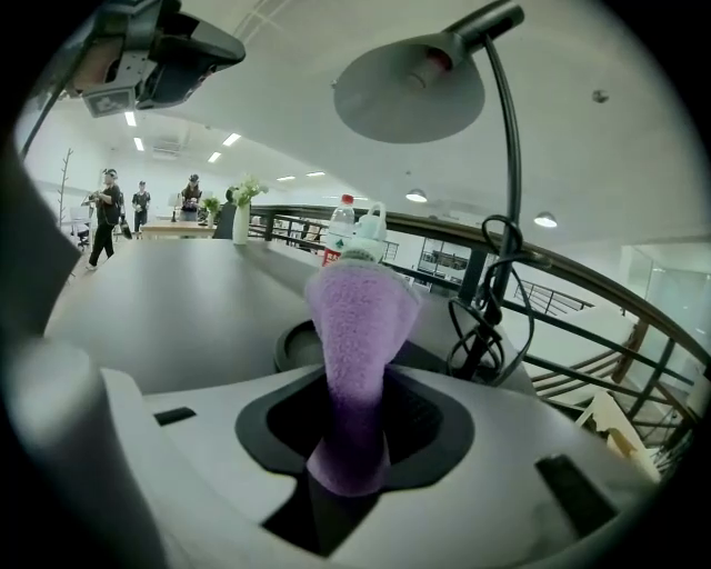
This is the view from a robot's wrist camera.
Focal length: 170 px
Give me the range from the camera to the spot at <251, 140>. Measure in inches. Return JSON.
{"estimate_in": 76.6}

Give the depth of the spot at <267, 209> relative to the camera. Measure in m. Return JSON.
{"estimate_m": 1.204}

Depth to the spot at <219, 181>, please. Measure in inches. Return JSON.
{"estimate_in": 190.9}

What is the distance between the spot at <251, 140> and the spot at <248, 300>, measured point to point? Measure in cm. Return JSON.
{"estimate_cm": 321.9}

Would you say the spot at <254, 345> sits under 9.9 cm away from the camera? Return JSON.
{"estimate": false}

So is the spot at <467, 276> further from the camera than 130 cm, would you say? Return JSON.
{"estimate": false}

